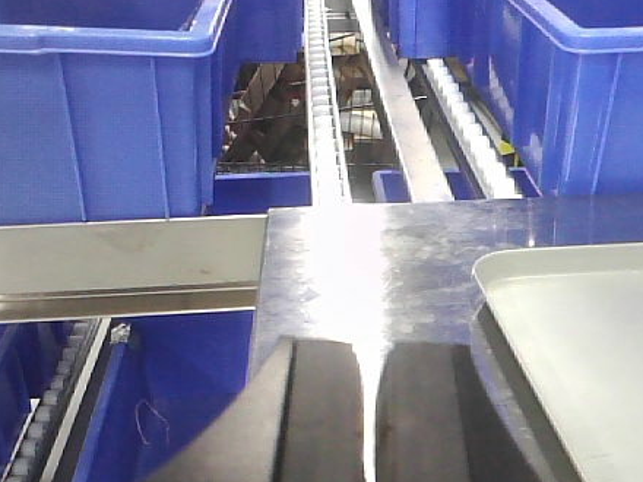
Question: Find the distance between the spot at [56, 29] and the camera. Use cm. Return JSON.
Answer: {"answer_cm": 52.0}

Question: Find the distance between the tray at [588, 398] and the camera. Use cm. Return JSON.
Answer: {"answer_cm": 34.8}

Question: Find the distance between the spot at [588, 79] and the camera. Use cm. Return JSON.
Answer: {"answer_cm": 57.1}

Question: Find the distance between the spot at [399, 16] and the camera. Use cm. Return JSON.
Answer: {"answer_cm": 97.9}

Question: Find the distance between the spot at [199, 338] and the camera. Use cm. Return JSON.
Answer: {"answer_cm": 113.7}

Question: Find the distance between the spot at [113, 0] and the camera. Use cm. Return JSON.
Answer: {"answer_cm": 91.5}

